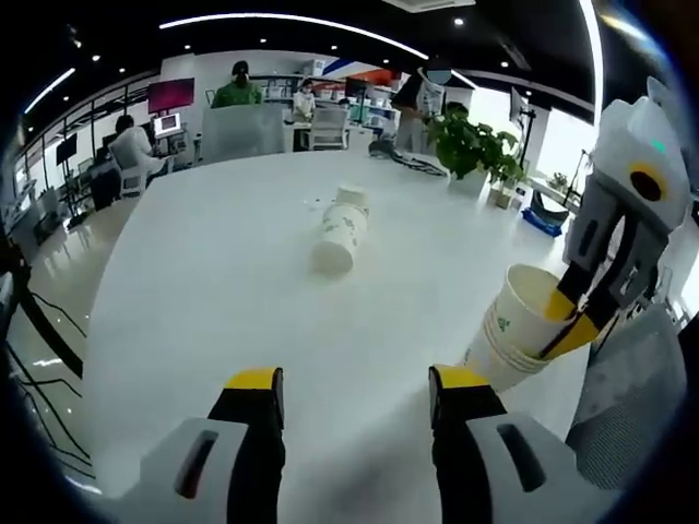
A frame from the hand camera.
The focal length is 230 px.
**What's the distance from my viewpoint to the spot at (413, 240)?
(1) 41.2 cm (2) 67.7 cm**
1

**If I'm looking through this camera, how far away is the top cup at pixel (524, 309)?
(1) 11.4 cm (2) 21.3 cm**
1

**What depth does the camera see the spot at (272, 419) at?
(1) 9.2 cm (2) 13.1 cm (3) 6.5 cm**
3

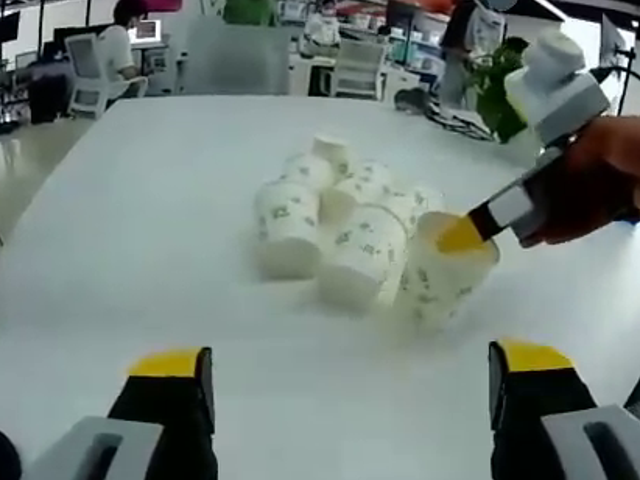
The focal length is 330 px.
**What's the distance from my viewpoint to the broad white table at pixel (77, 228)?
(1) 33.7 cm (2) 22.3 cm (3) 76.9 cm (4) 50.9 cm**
1

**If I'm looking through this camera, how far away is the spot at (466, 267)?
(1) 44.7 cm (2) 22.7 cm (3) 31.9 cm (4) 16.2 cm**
2

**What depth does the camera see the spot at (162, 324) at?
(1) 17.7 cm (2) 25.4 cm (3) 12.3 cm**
2

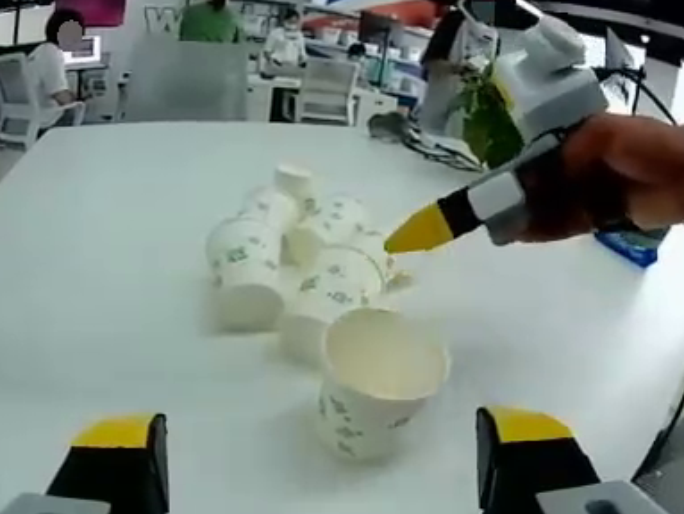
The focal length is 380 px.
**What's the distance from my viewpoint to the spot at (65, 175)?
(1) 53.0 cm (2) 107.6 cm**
1

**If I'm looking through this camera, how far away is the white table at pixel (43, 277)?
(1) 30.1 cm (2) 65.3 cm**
1

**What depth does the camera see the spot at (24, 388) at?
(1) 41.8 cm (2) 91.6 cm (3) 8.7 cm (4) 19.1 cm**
4

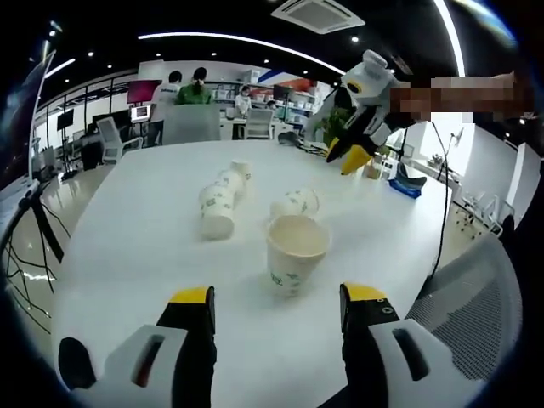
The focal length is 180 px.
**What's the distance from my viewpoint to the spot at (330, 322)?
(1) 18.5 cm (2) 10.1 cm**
1

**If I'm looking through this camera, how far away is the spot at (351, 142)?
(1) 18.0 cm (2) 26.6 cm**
2

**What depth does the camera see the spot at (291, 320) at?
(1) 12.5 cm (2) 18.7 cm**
2

